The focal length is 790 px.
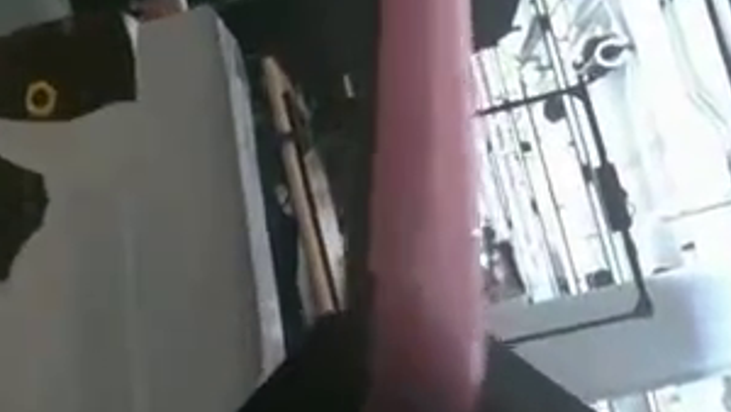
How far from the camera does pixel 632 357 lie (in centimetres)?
362.5

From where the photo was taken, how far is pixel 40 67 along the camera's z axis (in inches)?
12.00

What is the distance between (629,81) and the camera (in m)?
3.63

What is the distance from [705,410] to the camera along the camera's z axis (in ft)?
11.72

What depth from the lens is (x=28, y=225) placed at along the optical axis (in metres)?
0.30

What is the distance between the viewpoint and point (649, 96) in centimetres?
363.8

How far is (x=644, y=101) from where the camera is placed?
3638 millimetres

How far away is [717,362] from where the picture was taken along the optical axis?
3.57 metres

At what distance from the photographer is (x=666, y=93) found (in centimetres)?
363.5
